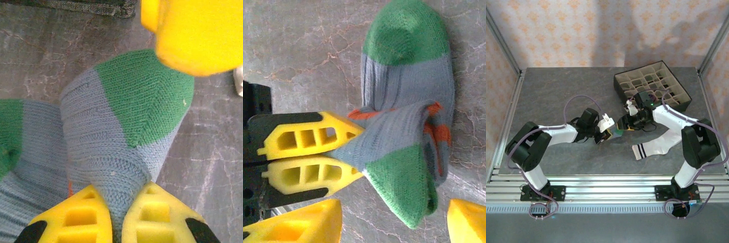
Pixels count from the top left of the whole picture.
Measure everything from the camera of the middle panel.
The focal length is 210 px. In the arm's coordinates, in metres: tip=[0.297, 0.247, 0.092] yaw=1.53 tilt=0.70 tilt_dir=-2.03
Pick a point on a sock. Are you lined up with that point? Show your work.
Sock: pixel (408, 109)
Where the gripper would land, going straight down: (413, 196)
Gap right in the picture ~ -0.017 m
Gap up in the picture ~ 0.040 m
Picture right, in the arm's axes = (cos(yaw), sin(yaw)) = (cos(1.53), sin(1.53)) = (0.041, 0.999)
Picture up, in the arm's axes = (-sin(yaw), cos(yaw)) = (-0.999, 0.041)
Move = gap right * picture right + gap up * picture up = -0.017 * (0.041, 0.999) + 0.040 * (-0.999, 0.041) = (-0.041, -0.015) m
New position = tip + move = (0.297, 0.247) + (-0.041, -0.015) = (0.256, 0.232) m
Distance to move = sqrt((-0.041)**2 + (-0.015)**2) = 0.044 m
Lined up (within 0.02 m)? 0.044 >= 0.02, so no
